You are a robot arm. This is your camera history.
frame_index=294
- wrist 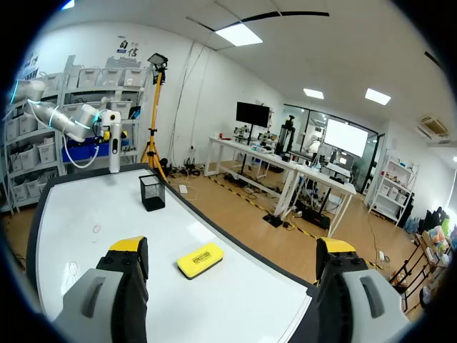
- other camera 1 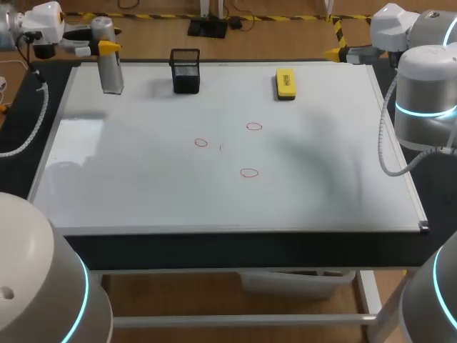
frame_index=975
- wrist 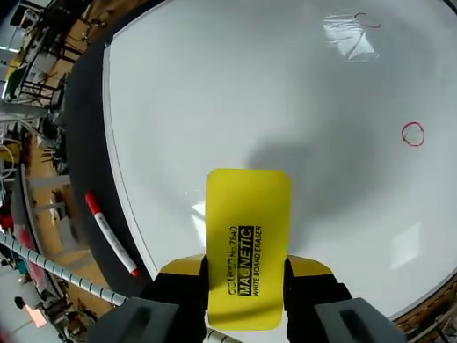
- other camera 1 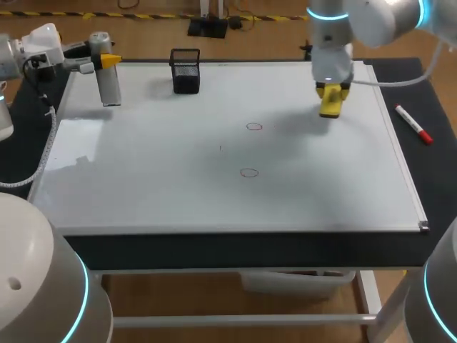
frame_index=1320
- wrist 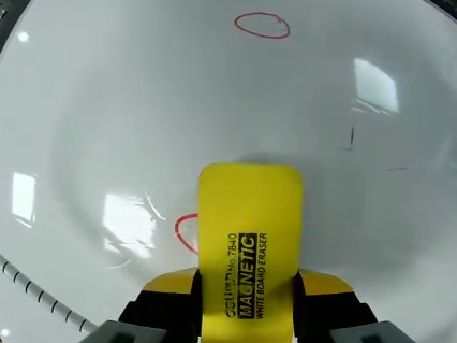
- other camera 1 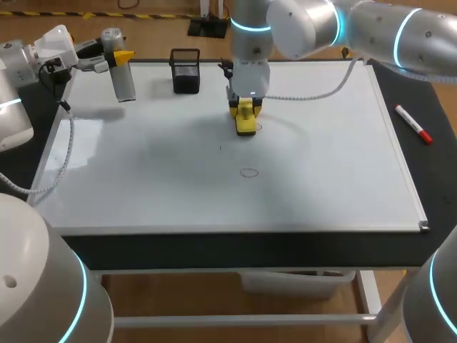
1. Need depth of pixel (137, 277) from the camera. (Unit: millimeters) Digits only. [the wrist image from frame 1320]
135
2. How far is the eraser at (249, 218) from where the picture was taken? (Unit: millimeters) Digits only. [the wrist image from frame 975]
91
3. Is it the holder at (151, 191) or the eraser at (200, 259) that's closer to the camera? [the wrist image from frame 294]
eraser
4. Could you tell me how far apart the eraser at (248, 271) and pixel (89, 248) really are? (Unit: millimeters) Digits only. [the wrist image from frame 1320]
123
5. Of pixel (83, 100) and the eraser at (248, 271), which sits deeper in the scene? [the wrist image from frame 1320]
pixel (83, 100)
